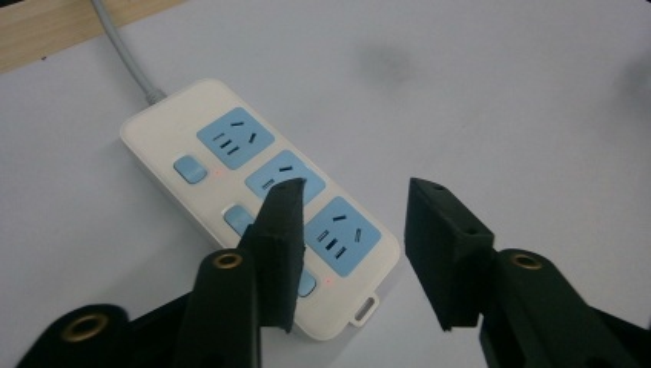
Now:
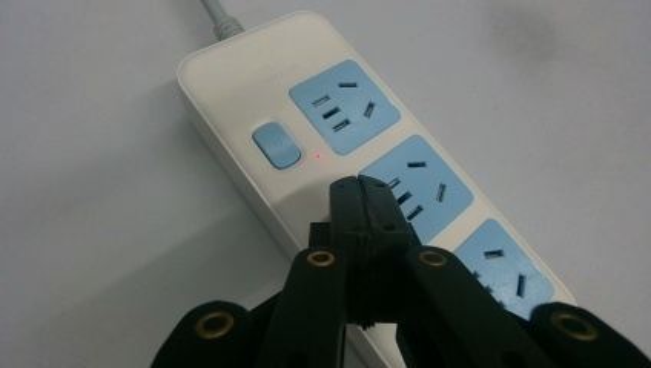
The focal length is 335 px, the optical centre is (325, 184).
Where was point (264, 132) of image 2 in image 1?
[181, 162]
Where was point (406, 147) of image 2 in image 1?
[278, 159]
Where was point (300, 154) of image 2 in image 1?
[205, 172]
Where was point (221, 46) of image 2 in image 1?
[150, 110]
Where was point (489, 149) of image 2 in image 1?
[358, 152]
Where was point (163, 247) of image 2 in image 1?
[123, 249]
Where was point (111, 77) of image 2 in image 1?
[76, 140]
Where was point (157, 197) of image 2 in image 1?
[116, 216]
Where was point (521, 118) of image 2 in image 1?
[382, 127]
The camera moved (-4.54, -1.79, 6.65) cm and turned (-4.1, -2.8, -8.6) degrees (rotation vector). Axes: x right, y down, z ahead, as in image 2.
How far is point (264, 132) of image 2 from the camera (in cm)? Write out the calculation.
Match in image 1: (181, 162)
Lens distortion: small
Without the rotation = (181, 162) rotated by (4.1, 2.8, 8.6) degrees = (205, 119)
Disparity in x = 205 - 264 = -59 px
Pixels from centre = 205 - 325 = -120 px
Depth = (focal length * move right - pixels from centre * move ahead) / disparity = (335 * (-4.54) - (-120) * 6.65) / (-59) = (-1520.9 - (-798)) / (-59) = -722.9 / (-59) = 12.3 cm
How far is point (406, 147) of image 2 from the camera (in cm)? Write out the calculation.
Match in image 1: (278, 159)
Lens distortion: small
Without the rotation = (278, 159) rotated by (4.1, 2.8, 8.6) degrees = (300, 129)
Disparity in x = 300 - 406 = -106 px
Pixels from centre = 300 - 325 = -25 px
Depth = (focal length * move right - pixels from centre * move ahead) / disparity = (335 * (-4.54) - (-25) * 6.65) / (-106) = (-1520.9 - (-166.25)) / (-106) = -1354.65 / (-106) = 12.8 cm
